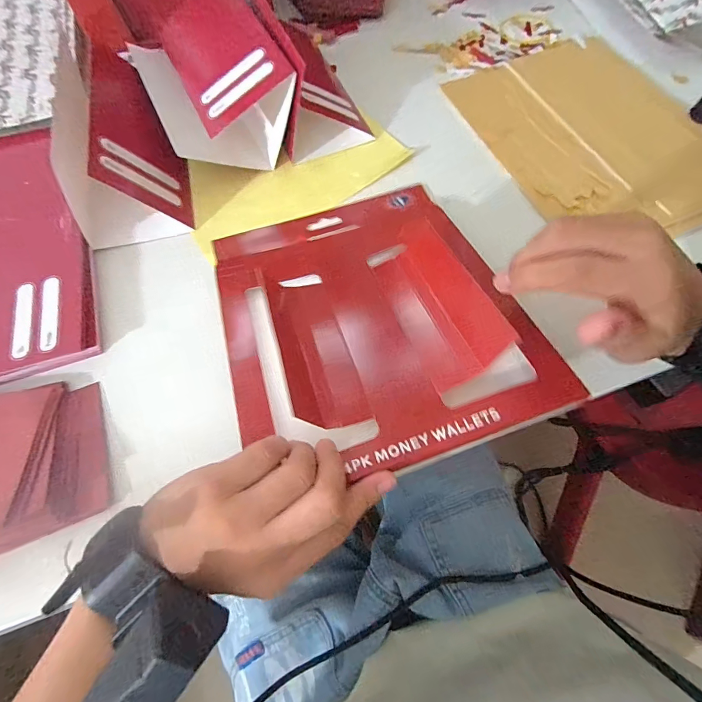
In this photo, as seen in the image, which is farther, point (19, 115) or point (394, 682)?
point (19, 115)

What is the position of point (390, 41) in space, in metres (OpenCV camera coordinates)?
(0.046, -0.358, 0.446)

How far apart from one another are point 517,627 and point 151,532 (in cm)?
29.6

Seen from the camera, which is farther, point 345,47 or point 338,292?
point 345,47

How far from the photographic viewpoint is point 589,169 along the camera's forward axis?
1.122 feet

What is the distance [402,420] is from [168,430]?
0.169 m

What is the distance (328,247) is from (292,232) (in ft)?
0.126

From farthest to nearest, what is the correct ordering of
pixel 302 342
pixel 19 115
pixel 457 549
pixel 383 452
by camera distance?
pixel 19 115 → pixel 457 549 → pixel 302 342 → pixel 383 452

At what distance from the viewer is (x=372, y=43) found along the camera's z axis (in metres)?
0.447

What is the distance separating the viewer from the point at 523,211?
13.16 inches

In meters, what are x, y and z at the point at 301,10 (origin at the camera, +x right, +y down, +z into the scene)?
(-0.058, -0.397, 0.450)

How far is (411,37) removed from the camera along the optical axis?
0.445 m

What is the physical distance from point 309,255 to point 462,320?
0.458 feet

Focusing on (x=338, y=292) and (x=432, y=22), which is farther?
(x=432, y=22)

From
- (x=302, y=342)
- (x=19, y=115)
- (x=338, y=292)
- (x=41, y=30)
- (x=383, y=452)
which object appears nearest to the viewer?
(x=383, y=452)

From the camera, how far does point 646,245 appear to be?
7.16 inches

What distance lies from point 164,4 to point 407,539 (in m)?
0.580

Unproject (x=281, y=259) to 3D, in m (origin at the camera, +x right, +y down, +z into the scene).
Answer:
(-0.057, -0.075, 0.314)

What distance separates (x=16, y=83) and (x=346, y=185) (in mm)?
360

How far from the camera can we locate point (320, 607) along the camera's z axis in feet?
1.081

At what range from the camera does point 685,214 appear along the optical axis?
0.326 m

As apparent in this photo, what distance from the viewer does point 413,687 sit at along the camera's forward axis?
0.275 meters

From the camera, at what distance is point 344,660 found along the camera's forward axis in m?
0.300
